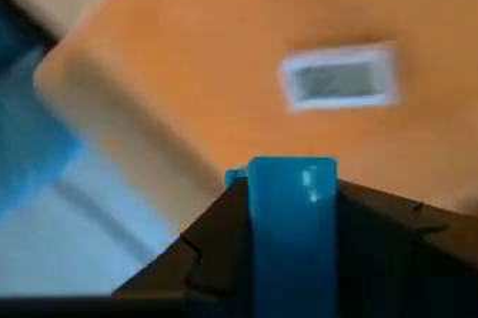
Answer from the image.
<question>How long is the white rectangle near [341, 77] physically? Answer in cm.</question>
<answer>It's about 6.7 centimeters long.</answer>
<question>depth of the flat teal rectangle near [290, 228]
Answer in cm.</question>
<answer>8.6 centimeters, roughly.</answer>
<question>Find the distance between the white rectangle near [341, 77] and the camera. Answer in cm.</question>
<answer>The depth is 27.6 centimeters.</answer>
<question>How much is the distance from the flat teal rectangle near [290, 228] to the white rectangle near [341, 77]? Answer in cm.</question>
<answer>About 20.1 centimeters.</answer>
